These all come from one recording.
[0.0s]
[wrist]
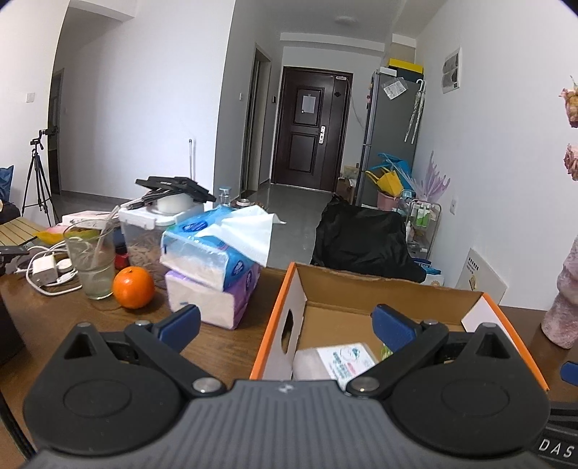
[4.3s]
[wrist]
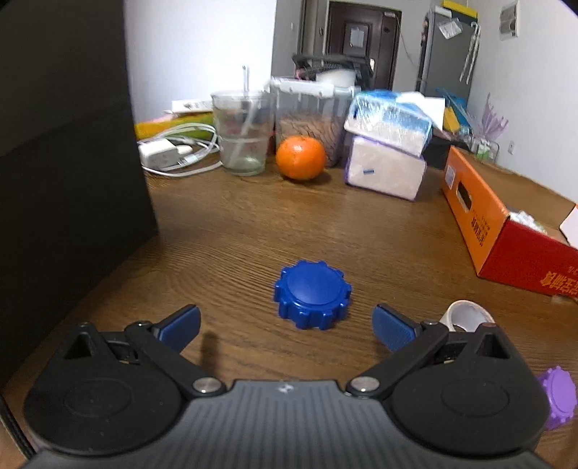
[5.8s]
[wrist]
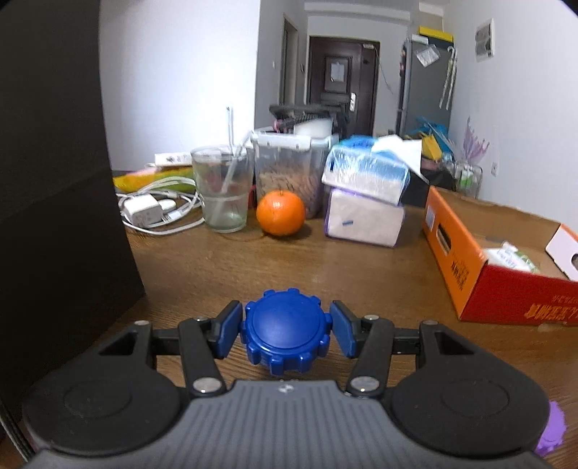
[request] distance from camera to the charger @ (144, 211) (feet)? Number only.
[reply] 1.2
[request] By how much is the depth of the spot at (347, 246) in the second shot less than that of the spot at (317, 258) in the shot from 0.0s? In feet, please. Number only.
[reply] 3.1
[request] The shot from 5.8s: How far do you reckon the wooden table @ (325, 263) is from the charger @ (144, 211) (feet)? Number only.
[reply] 0.9
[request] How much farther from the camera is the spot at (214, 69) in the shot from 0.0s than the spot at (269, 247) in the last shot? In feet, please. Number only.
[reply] 6.0
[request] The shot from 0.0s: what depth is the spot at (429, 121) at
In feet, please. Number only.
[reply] 7.0
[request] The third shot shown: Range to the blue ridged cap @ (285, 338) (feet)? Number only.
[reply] 0.4
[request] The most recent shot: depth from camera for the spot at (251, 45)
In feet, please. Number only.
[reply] 6.8
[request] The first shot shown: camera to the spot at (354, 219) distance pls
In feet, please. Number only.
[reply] 4.7
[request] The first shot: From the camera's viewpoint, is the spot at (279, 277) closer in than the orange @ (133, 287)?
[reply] no
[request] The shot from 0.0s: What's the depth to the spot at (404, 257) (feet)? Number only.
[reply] 4.3
